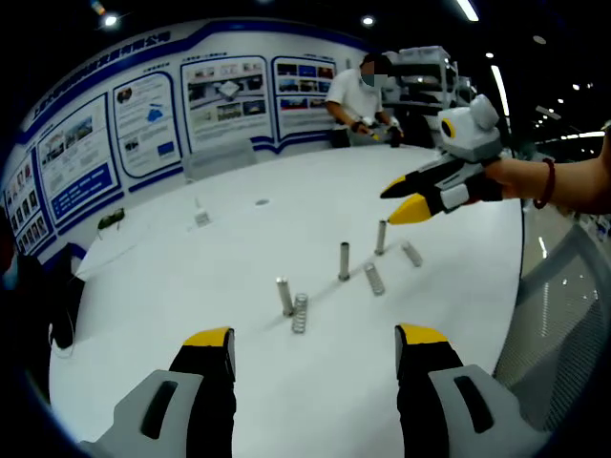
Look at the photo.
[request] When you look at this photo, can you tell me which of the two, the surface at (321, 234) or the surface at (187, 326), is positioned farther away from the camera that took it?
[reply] That's the surface at (321, 234).
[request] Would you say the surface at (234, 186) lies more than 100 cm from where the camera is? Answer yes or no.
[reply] no
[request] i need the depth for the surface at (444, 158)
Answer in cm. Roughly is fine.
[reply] 22 cm.
